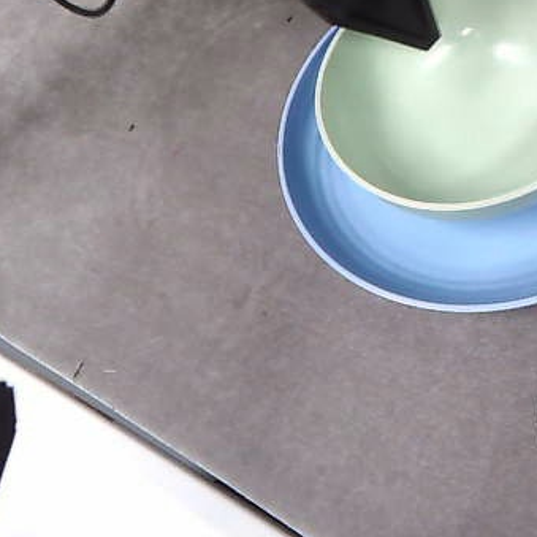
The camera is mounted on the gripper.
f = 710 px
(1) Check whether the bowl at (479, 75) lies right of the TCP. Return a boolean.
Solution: true
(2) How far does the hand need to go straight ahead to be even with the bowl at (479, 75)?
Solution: 27.6 centimeters
